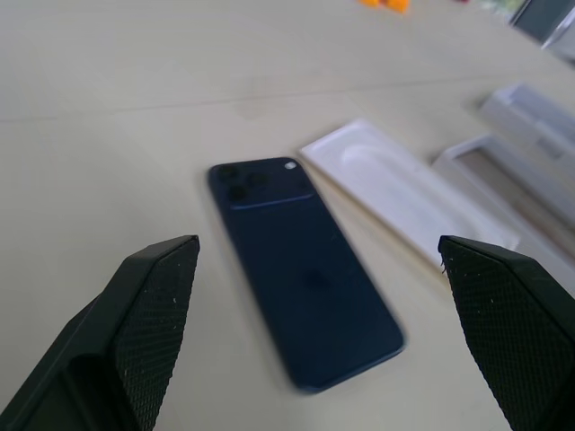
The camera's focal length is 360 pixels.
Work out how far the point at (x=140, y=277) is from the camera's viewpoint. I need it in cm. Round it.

7 cm

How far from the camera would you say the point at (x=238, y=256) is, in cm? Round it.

21 cm

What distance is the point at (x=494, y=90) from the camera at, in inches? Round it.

19 in

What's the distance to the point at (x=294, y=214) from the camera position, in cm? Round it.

24 cm

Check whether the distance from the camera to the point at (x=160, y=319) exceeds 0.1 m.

no

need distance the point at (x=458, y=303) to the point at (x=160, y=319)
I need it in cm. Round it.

8 cm

